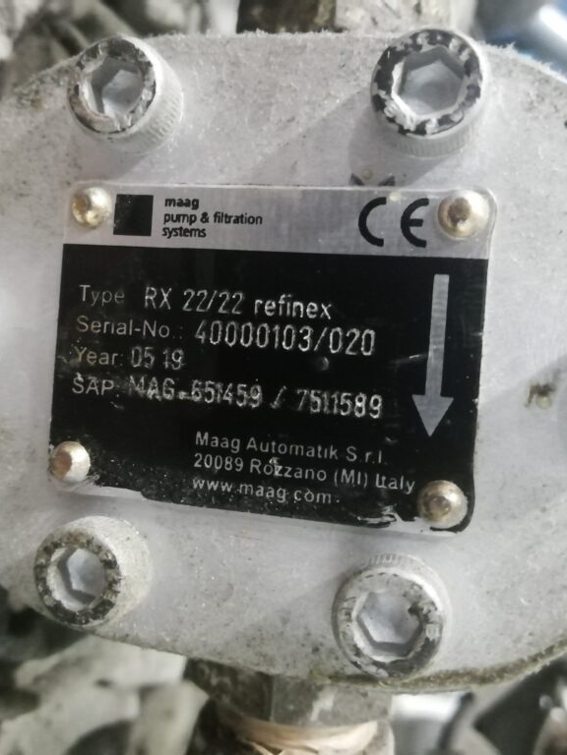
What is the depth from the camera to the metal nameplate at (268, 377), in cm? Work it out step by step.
Opposite edges: (53, 360), (482, 360)
Physical size across the view ≈ 7.9 cm
Size in pixels = 482 - 53 = 429 px
Focal length ≈ 760 px
Depth = focal length × physical size / size in pixels = 760 × 7.9 / 429 = 14.0 cm
